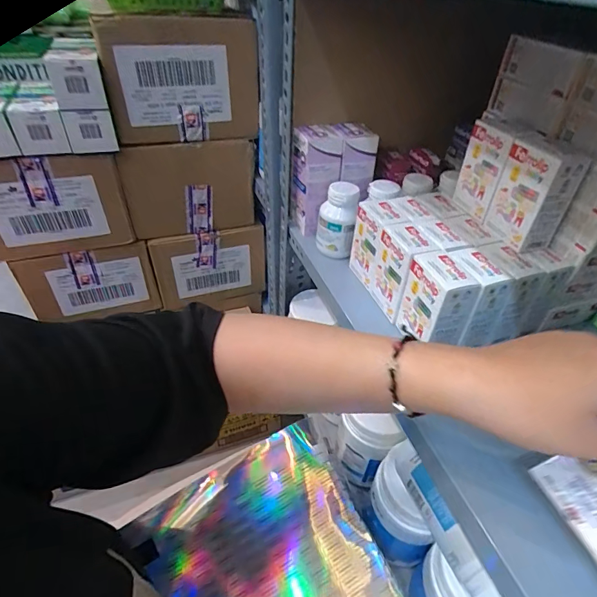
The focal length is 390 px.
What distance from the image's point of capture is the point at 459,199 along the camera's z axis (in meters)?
0.455

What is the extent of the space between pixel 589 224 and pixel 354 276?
247 millimetres

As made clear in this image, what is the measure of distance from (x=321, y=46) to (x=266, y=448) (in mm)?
455

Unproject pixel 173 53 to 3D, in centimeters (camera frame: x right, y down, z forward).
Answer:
(-16.8, -33.0, 53.4)

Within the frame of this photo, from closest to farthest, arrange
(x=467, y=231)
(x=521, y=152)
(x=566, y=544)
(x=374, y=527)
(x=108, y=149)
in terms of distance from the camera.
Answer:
(x=566, y=544)
(x=521, y=152)
(x=467, y=231)
(x=374, y=527)
(x=108, y=149)

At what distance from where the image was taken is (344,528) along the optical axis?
436 millimetres

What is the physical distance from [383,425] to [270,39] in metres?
0.507

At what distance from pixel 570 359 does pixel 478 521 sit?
0.154 meters

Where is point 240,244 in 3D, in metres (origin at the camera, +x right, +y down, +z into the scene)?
(-0.113, -0.106, 0.768)

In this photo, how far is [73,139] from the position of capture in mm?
558

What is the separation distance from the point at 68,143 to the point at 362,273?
17.50 inches

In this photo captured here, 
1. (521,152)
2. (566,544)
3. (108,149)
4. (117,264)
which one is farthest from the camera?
(117,264)

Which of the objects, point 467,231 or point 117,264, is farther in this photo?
point 117,264

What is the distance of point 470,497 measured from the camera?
0.301 m

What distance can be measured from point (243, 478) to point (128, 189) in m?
0.468

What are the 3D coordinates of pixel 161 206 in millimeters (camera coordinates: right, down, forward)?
(-230, -155, 671)

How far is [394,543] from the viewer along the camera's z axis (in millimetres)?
473

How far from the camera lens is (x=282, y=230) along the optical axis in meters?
0.603

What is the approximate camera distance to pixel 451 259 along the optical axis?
0.369 metres

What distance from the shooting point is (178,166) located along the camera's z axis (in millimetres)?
644

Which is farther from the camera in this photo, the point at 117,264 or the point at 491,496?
the point at 117,264

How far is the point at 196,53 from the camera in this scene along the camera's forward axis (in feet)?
1.748
